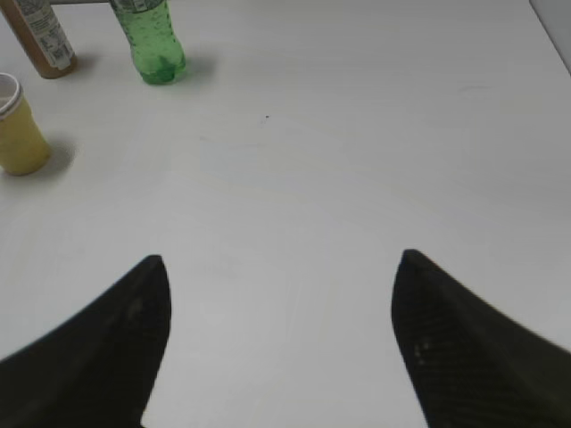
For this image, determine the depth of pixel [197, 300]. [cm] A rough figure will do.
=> About 36 cm
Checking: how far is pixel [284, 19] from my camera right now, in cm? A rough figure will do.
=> About 59 cm
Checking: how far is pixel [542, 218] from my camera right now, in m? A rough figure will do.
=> About 0.38 m
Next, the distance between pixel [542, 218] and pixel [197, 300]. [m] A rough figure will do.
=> About 0.30 m
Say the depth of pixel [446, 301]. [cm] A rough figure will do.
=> About 9 cm
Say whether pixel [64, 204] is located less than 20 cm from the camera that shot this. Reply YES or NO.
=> NO
